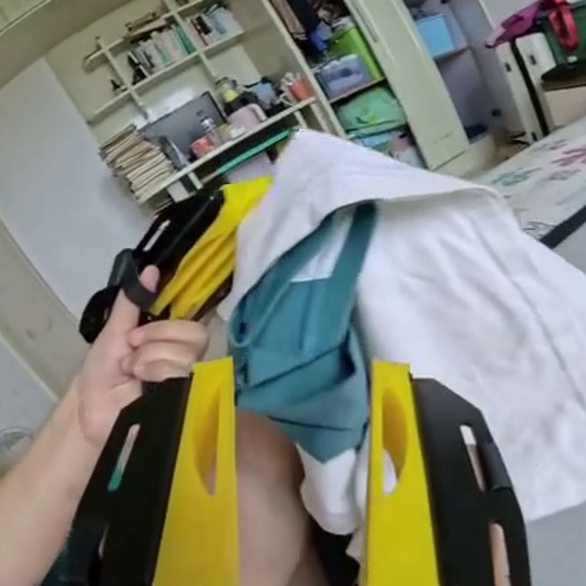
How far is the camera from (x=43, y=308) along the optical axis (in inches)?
140.16

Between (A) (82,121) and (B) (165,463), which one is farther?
(A) (82,121)

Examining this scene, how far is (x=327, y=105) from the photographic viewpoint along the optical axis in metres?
3.429

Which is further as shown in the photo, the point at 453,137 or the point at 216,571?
the point at 453,137

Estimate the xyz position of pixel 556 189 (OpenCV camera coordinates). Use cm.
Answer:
(64.9, -28.7, 84.8)

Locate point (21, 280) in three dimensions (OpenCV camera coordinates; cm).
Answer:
(-274.5, -24.1, 345.1)

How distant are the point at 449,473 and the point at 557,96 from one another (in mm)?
3331

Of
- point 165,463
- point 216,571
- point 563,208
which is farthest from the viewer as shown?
point 563,208

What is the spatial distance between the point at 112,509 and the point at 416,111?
13.621 ft

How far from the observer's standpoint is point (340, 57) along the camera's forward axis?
138.01 inches

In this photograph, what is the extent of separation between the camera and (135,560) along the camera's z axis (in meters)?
0.055

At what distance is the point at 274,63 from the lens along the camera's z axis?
11.855 ft

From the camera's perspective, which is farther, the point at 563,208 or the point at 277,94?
the point at 277,94

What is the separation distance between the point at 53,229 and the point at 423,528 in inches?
182.90

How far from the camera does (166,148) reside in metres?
3.536

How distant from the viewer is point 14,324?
2.866 m

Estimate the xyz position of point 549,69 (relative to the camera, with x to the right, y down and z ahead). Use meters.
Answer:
(1.949, -1.838, 2.465)

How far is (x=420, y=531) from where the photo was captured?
0.061 meters

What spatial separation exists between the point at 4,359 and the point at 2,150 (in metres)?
2.538

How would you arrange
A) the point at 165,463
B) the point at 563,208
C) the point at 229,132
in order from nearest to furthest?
the point at 165,463
the point at 563,208
the point at 229,132

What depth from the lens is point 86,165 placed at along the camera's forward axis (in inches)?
148.85

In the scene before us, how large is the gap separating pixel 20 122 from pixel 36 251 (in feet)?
4.762

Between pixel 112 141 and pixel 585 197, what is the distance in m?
3.699
